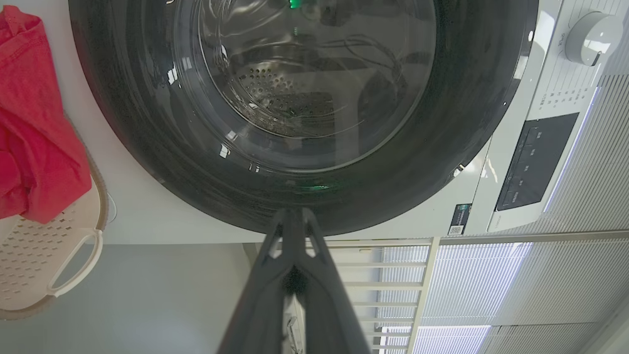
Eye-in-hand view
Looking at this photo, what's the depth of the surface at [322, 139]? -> About 43.7 centimeters
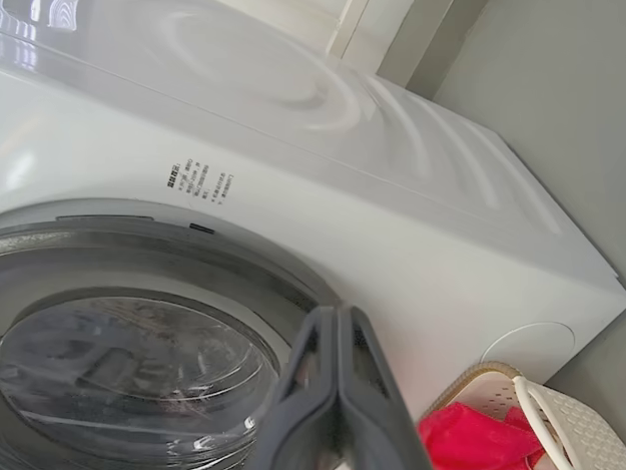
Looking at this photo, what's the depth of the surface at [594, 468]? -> About 40.2 centimeters
